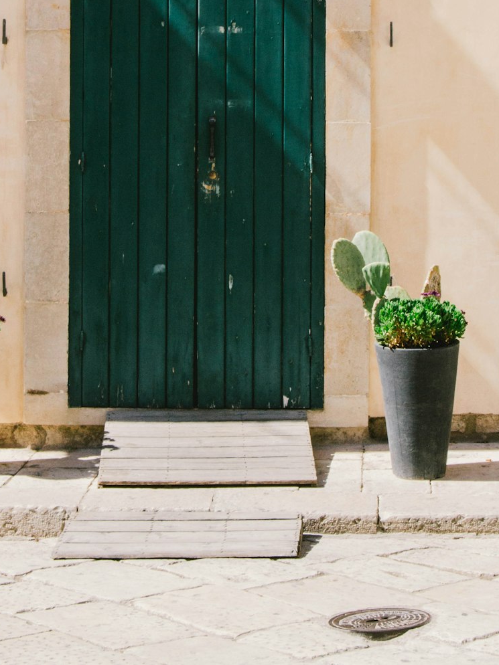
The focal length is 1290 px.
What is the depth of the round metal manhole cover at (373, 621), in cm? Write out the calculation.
Edge pixels: (328, 624), (430, 619)
True size ≈ 36.3 cm
Apparent size = √((430 − 328)² + (624 − 619)²) = 102 px
Depth = focal length × true size / apparent size = 1290 × 36.3 / 102 = 459.1 cm
